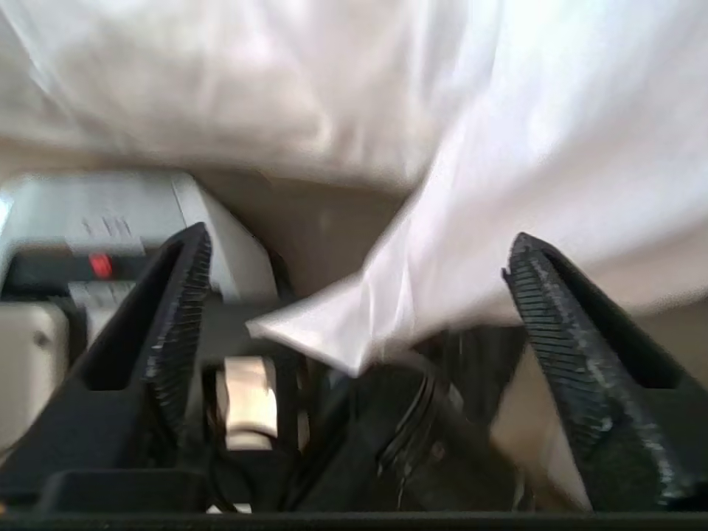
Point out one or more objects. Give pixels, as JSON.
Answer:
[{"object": "cloth", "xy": [325, 332]}, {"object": "hanging duvet", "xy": [552, 147]}]

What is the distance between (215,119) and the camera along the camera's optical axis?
1.155 feet

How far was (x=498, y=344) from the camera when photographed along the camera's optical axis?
2.783 ft

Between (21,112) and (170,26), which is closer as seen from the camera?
(170,26)

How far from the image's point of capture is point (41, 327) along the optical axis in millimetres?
319

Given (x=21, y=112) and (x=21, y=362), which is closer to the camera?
(x=21, y=362)

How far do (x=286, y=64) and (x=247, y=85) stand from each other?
0.034m

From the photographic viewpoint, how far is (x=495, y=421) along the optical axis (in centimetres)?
88.1

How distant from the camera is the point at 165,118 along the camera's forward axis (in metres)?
0.363

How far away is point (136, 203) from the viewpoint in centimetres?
60.7

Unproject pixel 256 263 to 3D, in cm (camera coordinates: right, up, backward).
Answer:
(-13.2, 0.3, -62.7)

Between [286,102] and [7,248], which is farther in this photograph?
[7,248]

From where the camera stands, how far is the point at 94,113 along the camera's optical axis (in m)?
0.377

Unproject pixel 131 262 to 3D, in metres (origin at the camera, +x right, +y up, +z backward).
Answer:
(-0.297, 0.004, -0.614)

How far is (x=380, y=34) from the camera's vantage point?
11.45 inches

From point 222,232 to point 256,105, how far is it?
11.92 inches

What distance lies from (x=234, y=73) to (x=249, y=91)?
1.6 cm

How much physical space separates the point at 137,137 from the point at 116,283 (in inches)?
11.28
